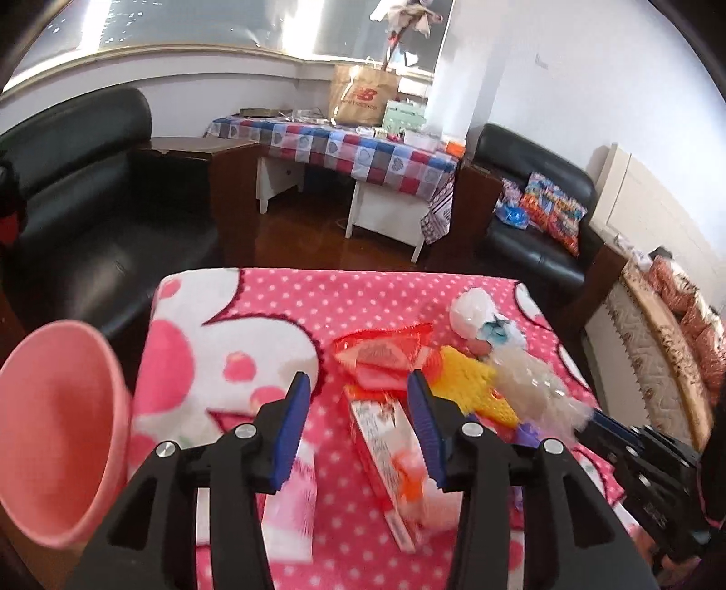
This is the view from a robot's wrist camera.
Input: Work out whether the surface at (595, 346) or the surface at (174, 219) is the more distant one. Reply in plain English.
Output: The surface at (595, 346) is further away.
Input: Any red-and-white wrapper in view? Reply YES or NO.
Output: YES
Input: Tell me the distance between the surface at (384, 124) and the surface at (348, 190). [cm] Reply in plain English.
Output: Somewhere around 63.3 centimetres.
